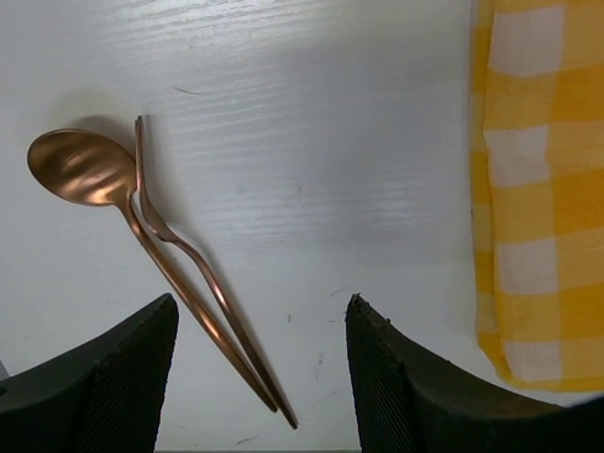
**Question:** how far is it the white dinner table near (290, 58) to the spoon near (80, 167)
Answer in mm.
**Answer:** approximately 108 millimeters

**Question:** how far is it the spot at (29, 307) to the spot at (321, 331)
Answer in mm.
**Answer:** approximately 181 millimeters

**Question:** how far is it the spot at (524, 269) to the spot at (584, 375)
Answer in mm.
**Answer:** approximately 63 millimeters

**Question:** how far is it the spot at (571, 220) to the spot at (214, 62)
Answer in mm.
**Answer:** approximately 172 millimeters

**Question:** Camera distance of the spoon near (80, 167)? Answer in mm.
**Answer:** approximately 222 millimeters

